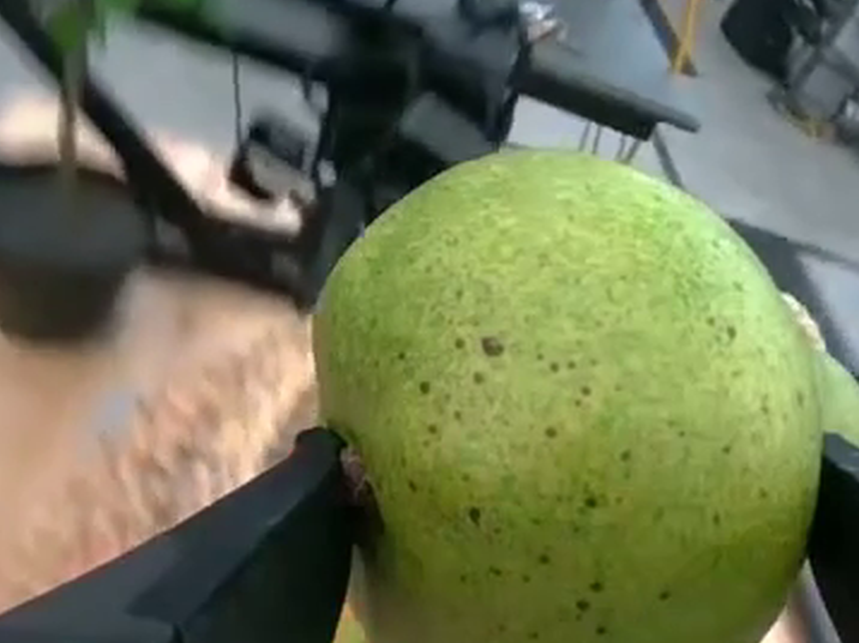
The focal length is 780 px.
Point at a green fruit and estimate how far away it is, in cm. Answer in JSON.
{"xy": [569, 370], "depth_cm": 8.6}
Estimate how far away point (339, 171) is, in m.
0.467
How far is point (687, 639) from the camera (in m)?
0.090
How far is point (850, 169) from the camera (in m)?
4.146
